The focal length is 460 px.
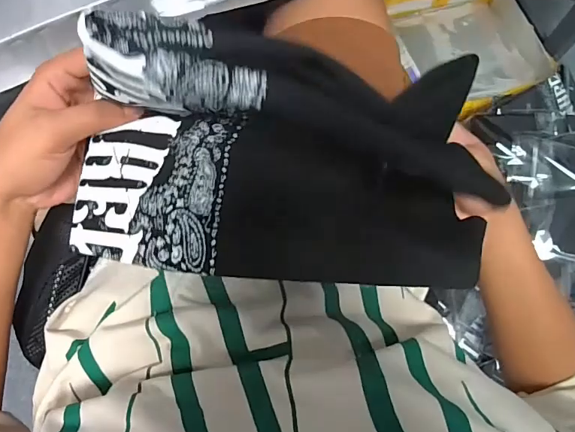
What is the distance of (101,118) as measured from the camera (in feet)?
0.896

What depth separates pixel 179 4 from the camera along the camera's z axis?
0.394 meters

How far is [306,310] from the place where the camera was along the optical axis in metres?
0.308

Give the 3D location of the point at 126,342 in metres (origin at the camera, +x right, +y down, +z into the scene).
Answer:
(-0.105, 0.085, 0.288)

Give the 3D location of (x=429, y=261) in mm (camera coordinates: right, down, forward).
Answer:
(85, 26, 263)

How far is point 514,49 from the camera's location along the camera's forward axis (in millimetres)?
1166

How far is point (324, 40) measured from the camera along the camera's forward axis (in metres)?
0.516

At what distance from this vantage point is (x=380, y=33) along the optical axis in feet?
1.717

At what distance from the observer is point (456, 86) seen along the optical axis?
10.65 inches

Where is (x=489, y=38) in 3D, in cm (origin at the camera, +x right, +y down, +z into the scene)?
(60.3, -48.6, 116.8)

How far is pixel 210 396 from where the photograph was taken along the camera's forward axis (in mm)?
252

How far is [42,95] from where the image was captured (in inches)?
10.14
